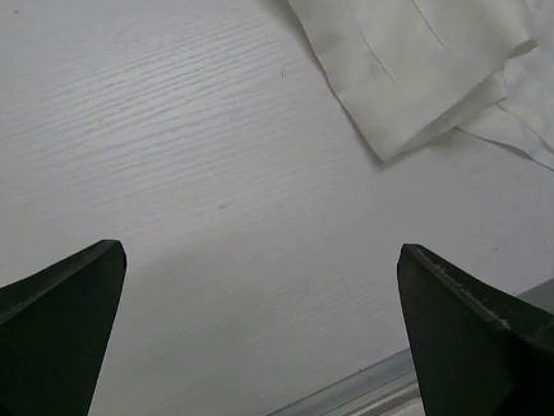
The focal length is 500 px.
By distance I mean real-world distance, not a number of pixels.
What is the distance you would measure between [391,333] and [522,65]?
0.21m

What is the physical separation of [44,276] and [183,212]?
200 mm

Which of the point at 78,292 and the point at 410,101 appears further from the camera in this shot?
the point at 410,101

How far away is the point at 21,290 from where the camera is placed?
0.10 m

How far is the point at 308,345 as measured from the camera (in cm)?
32.0

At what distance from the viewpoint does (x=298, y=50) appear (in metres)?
0.33

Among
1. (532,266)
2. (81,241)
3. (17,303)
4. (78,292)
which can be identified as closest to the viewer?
(17,303)

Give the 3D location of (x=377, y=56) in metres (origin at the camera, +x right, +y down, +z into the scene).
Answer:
(0.065, -0.098, 0.323)

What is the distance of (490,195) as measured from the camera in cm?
34.7

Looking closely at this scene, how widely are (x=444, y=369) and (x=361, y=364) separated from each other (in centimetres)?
22.7

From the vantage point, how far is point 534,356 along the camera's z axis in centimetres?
7.1

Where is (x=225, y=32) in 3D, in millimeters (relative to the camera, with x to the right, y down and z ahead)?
(-33, -113, 321)

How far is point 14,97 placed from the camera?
0.30 metres

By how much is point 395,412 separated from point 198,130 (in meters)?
0.22

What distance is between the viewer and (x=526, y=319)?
0.288 feet

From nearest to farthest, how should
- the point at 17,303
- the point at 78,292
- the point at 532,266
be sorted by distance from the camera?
1. the point at 17,303
2. the point at 78,292
3. the point at 532,266

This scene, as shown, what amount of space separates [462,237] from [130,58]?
0.25 metres

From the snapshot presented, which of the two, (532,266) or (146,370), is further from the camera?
(532,266)

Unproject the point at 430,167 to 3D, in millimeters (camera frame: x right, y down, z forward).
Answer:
(105, -27, 341)

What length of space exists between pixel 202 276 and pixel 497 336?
24.4 cm

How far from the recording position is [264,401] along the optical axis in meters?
0.31

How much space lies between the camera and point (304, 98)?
0.33m
